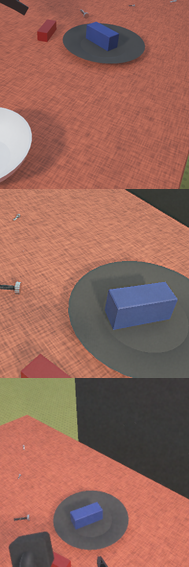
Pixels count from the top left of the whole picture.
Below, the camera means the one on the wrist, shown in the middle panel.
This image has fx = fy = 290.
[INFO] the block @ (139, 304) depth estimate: 11.4in.
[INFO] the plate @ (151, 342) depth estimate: 11.8in.
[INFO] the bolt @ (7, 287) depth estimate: 13.0in.
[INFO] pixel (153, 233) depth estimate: 18.5in.
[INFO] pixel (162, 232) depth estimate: 18.8in.
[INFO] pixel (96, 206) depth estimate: 20.4in.
